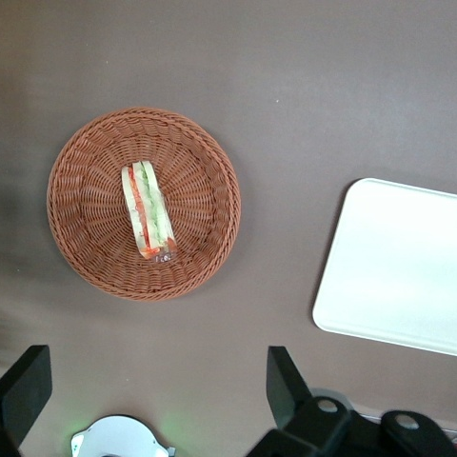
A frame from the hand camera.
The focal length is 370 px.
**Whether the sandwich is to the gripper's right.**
No.

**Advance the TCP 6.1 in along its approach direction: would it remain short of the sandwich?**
Yes.

